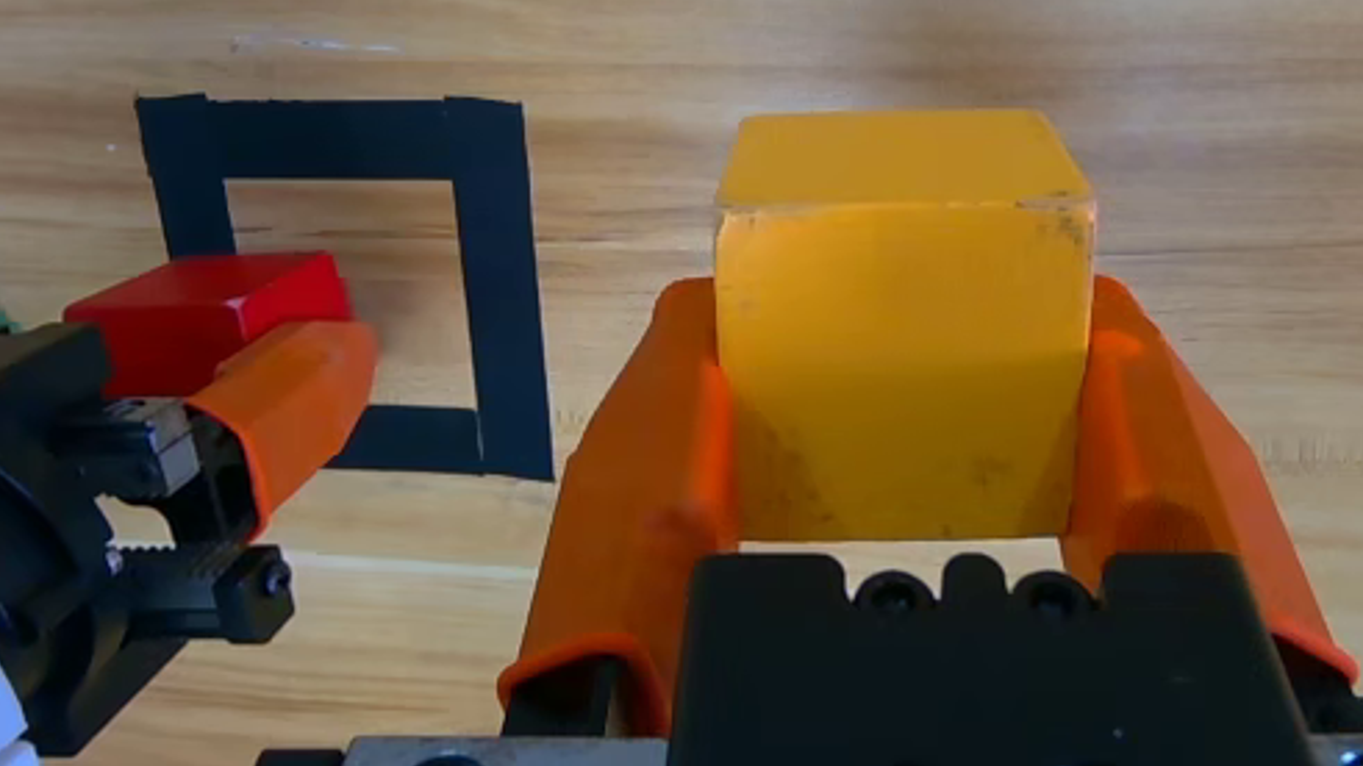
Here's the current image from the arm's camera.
From this vantage point, how far off is the yellow cube? Tell me briefly.
About 4.6 inches.

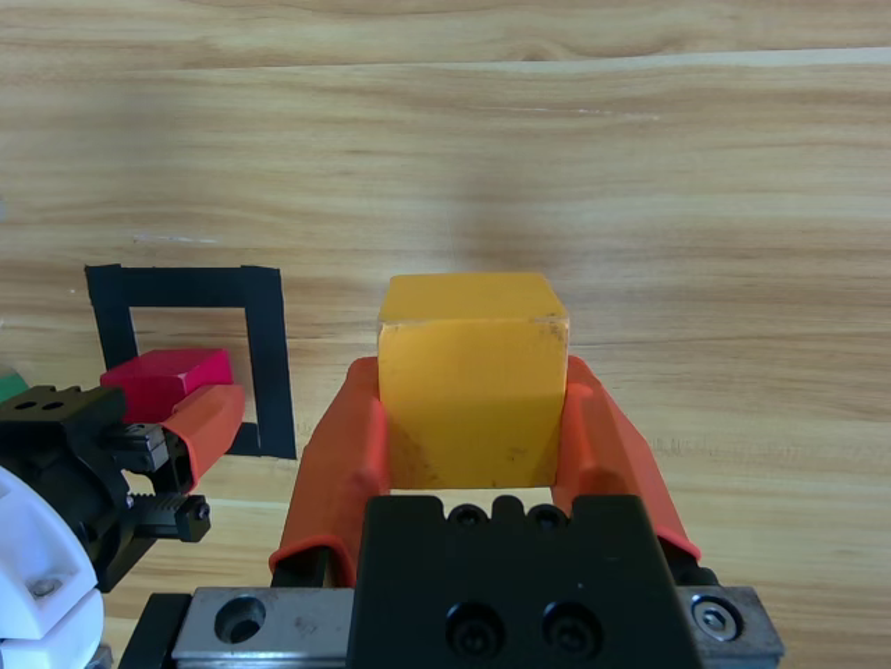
From this vantage point, how far off is the rectangular block at <471, 344>? Tell me briefly.
About 4.6 inches.

